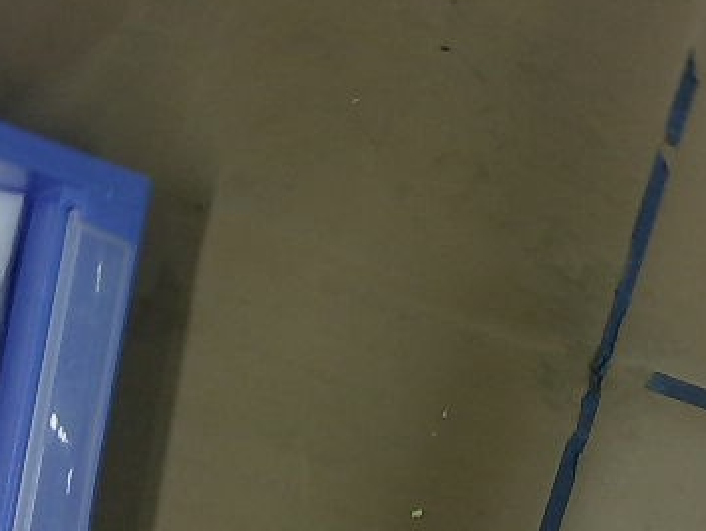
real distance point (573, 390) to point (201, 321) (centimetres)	18.8
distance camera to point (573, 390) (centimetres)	45.9
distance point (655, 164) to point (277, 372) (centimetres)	22.2
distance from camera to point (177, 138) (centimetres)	43.3
